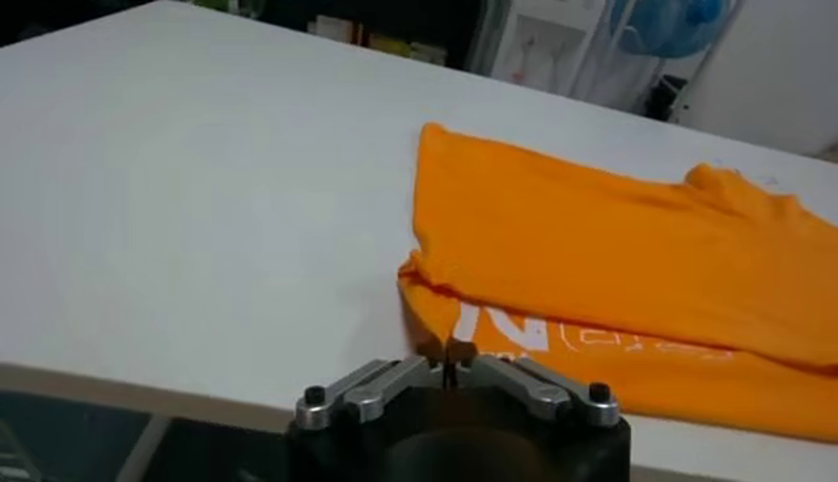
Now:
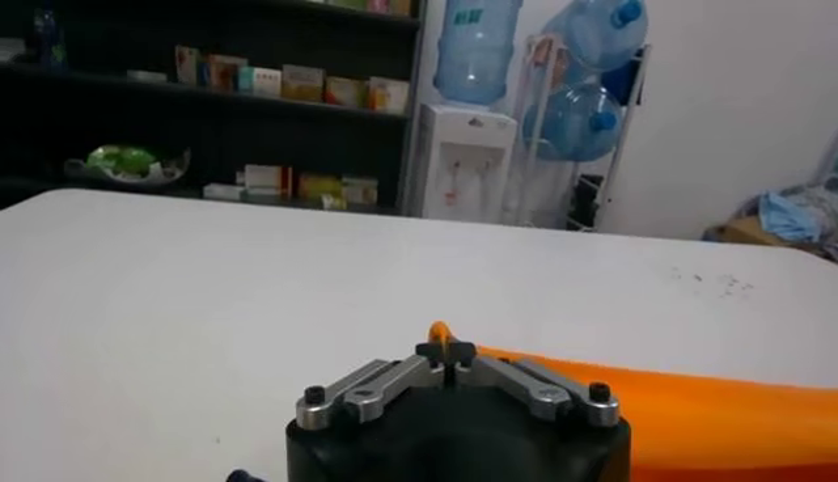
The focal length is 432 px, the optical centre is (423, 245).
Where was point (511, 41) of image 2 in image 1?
out of view
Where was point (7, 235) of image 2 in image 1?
[134, 32]
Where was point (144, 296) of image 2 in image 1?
[245, 94]
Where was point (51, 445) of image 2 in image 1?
[195, 171]
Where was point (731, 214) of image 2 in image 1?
[824, 144]
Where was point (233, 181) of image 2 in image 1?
[305, 29]
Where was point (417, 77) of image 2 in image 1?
out of view
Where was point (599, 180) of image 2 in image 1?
[681, 83]
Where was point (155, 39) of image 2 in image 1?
out of view
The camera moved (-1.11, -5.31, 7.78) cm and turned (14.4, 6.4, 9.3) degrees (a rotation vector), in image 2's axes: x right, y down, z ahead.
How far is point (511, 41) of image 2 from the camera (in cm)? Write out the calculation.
Same point in image 1: out of view, so can't triangulate
Depth ≈ 149.0 cm
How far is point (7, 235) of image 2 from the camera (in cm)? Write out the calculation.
Same point in image 1: (134, 32)
Lens distortion: small
Corrected for the turn = (134, 32) rotated by (-14.4, -6.4, -9.3) degrees = (61, 194)
Disparity in x = 61 - 7 = 54 px
Pixels from centre = 61 - 423 = -362 px
Depth = (focal length · move right - pixels from centre · move ahead) / disparity = (432 · (-1.11) - (-362) · 7.78) / 54 = (-479.52 - (-2816.36)) / 54 = 2336.84 / 54 = 43.3 cm
